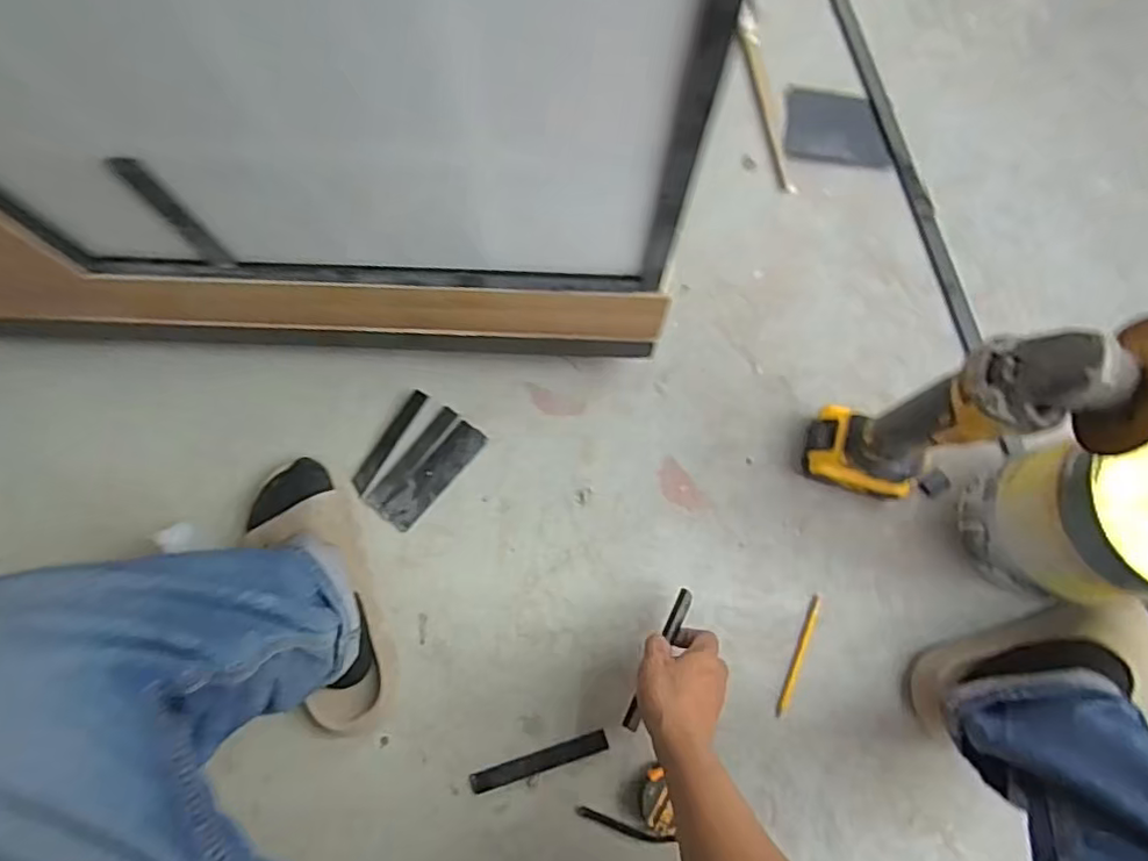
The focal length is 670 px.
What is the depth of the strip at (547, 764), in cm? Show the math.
Edge pixels: (470, 787), (606, 739)
True size parallel to the image plane ≈ 15.2 cm
Size in pixels = sqrt((606 - 470)^2 + (787 - 739)^2) = 144 px
Distance = focal length * true size / size in pixels = 670 * 15.2 / 144 = 70.7 cm
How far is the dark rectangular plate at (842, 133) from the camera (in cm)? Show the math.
Edge pixels: (783, 136), (887, 149)
True size parallel to the image plane ≈ 13.7 cm
Size in pixels = sqrt((887 - 783)^2 + (149 - 136)^2) = 105 px
Distance = focal length * true size / size in pixels = 670 * 13.7 / 105 = 87.4 cm
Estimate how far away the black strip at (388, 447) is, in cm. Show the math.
Edge pixels: (421, 391), (355, 489)
True size parallel to the image plane ≈ 13.9 cm
Size in pixels = sqrt((421 - 355)^2 + (489 - 391)^2) = 118 px
Distance = focal length * true size / size in pixels = 670 * 13.9 / 118 = 78.9 cm
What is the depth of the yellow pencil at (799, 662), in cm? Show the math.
Edge pixels: (819, 595), (779, 716)
True size parallel to the image plane ≈ 13.8 cm
Size in pixels = sqrt((819 - 779)^2 + (716 - 595)^2) = 127 px
Distance = focal length * true size / size in pixels = 670 * 13.8 / 127 = 72.8 cm
